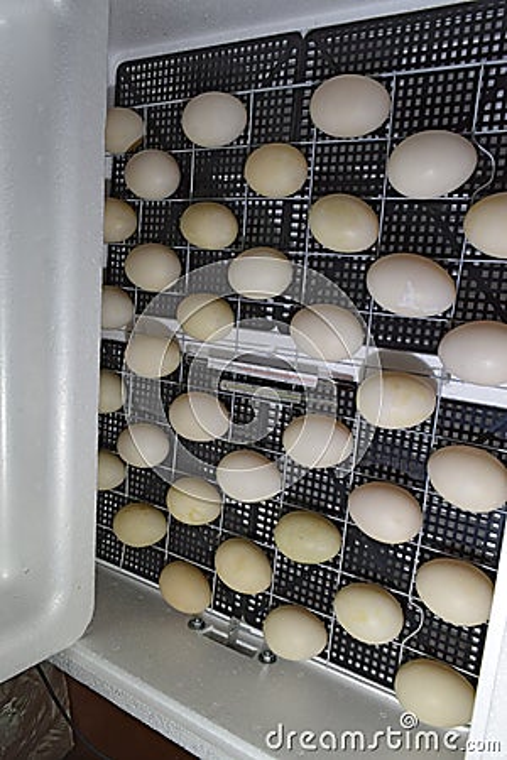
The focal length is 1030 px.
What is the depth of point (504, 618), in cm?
60.1
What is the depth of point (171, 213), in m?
0.83
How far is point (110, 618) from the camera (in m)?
0.82
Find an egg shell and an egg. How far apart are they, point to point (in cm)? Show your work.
Egg shell: pixel (431, 164), depth ≈ 66.4 cm
Egg: pixel (411, 286), depth ≈ 67.9 cm
Difference across the image ≈ 7.8 cm
Depth difference = 67.9 - 66.4 = 1.5 cm
Straight-line distance = √(difference across the image² + depth difference²) = √(7.8² + 1.5²) = 7.9 cm
